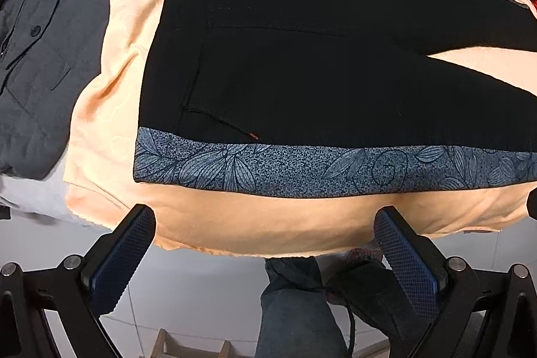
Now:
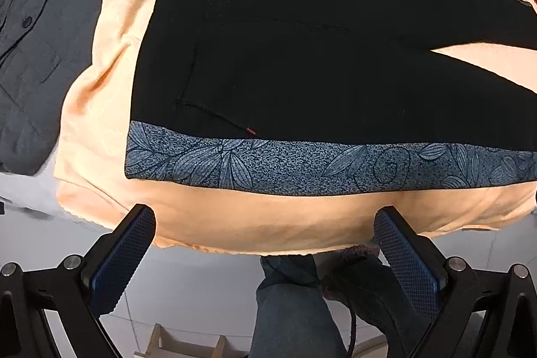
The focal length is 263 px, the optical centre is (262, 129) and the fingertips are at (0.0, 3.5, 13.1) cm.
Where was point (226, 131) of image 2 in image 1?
[229, 135]
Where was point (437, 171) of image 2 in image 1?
[435, 173]
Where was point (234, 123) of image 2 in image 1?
[238, 128]
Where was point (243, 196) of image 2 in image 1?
[246, 199]
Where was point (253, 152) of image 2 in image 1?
[256, 156]
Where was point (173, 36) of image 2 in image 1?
[179, 46]
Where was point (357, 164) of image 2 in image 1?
[356, 167]
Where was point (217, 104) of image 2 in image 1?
[221, 110]
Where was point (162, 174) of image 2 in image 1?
[169, 177]
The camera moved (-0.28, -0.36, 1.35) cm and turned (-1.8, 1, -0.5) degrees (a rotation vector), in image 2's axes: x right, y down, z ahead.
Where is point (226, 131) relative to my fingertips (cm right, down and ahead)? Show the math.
In image 1: (229, 135)
Lens distortion: small
With the camera's turn undone = (229, 135) rotated by (1.8, -1, 0.5) degrees = (224, 126)
Parallax in y = 126 - 131 = -5 px, too small to triangulate
Estimated depth ≈ 25.9 cm
Right of the camera = (x - centre x) × depth / focal length = (226 - 262) × 25.9 / 263 = -3.5 cm
Down from the camera = (y - centre y) × depth / focal length = (131 - 129) × 25.9 / 263 = 0.2 cm
From the fingertips = (right, down, depth) - fingertips = (-3.5, 0.2, 25.9) - (0.0, 3.5, 13.1) = (-3.5, -3.3, 12.8) cm
If I closed now, would that point be between the fingertips? no
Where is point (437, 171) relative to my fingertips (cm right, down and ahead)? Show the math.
In image 1: (435, 173)
Lens distortion: too large to triangulate
Estimated depth ≈ 27.0 cm
Right of the camera ≈ 21.7 cm
Down from the camera ≈ 5.2 cm
From the fingertips = (right, down, depth) - fingertips = (21.7, 5.2, 27.0) - (0.0, 3.5, 13.1) = (21.7, 1.7, 13.9) cm
If I closed now, would that point be between the fingertips? no
